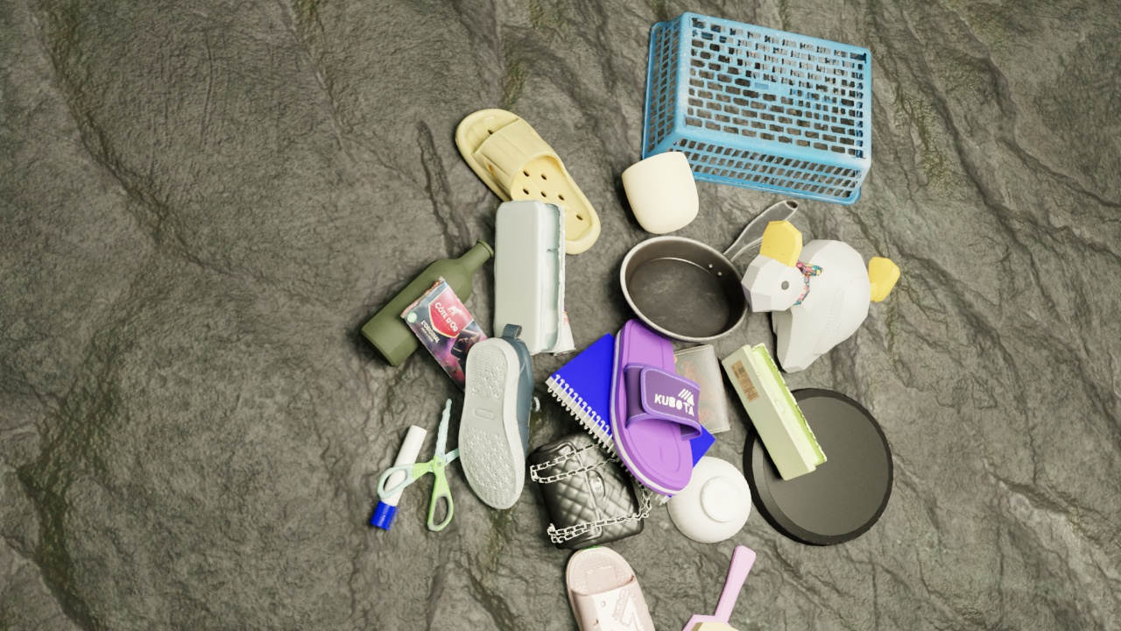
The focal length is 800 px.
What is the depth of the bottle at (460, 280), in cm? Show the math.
Edges: (375, 350), (486, 243)
Actual size across the line of sight ≈ 20.6 cm
Apparent size = √((486 − 375)² + (350 − 243)²) = 154 px
Depth = focal length × actual size / apparent size = 800 × 20.6 / 154 = 107.0 cm
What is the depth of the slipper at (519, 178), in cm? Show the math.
Edges: (468, 114), (593, 245)
Actual size across the line of sight ≈ 25.6 cm
Apparent size = √((593 − 468)² + (245 − 114)²) = 181 px
Depth = focal length × actual size / apparent size = 800 × 25.6 / 181 = 113.1 cm
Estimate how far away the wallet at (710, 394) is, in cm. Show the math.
Edges: (693, 347), (713, 433)
Actual size across the line of sight ≈ 12.6 cm
Apparent size = √((713 − 693)² + (433 − 347)²) = 88 px
Depth = focal length × actual size / apparent size = 800 × 12.6 / 88 = 114.5 cm
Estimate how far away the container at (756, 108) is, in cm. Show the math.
Edges: (646, 88), (871, 127)
Actual size across the line of sight ≈ 35.1 cm
Apparent size = √((871 − 646)² + (127 − 88)²) = 228 px
Depth = focal length × actual size / apparent size = 800 × 35.1 / 228 = 123.2 cm
